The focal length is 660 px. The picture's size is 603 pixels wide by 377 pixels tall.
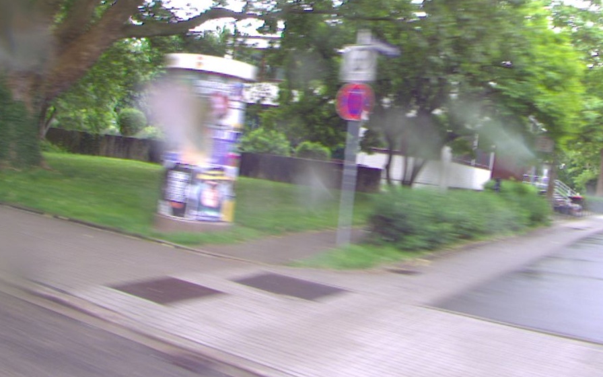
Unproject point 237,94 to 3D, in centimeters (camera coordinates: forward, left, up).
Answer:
(1109, 105, 150)

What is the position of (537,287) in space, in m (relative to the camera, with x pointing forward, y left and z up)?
(9.97, -3.62, -1.46)

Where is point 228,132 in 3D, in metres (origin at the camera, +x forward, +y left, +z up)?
(11.00, 1.18, 0.88)

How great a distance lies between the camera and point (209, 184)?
1086 cm

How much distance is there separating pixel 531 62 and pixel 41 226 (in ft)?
55.0

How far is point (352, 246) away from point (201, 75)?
164 inches

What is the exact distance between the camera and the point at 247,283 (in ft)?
26.9

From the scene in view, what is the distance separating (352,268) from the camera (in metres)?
10.2

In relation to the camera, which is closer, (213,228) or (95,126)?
(213,228)

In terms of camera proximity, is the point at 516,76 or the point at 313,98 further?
the point at 313,98

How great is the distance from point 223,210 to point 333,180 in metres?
21.3

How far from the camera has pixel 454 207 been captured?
15.3 metres

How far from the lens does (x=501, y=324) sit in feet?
23.6

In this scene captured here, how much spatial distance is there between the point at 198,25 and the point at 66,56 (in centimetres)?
400

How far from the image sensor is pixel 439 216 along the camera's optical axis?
1332 cm

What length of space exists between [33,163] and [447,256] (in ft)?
33.5

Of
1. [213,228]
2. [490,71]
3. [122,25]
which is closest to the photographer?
[213,228]

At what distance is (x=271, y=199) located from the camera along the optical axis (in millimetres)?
20731

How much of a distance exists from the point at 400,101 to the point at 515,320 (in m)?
23.4

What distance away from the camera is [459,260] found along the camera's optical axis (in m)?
12.9

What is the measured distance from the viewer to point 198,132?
10848 millimetres

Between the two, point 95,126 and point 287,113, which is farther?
point 95,126

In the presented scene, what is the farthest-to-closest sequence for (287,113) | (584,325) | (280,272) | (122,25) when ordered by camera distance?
(287,113)
(122,25)
(280,272)
(584,325)
